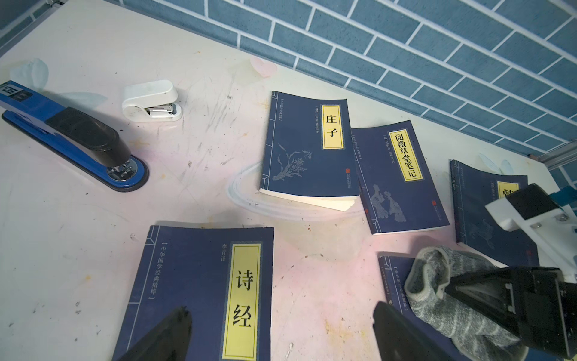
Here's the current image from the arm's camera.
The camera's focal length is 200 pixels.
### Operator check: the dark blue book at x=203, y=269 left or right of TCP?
left

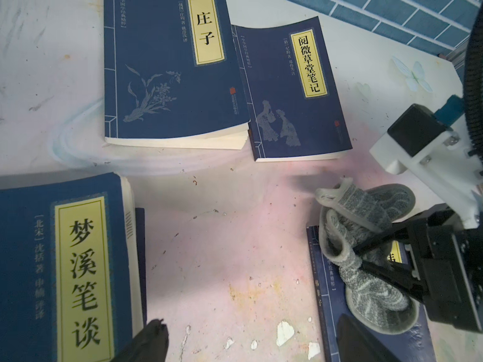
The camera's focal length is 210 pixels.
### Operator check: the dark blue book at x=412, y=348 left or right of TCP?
right

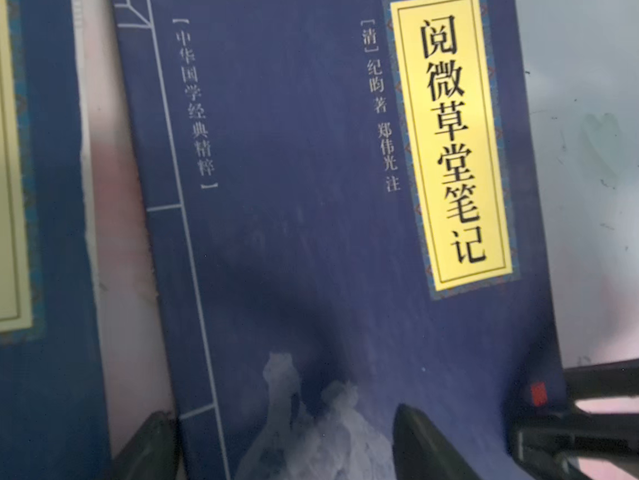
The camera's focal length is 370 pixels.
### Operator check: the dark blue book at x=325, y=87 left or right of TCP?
right

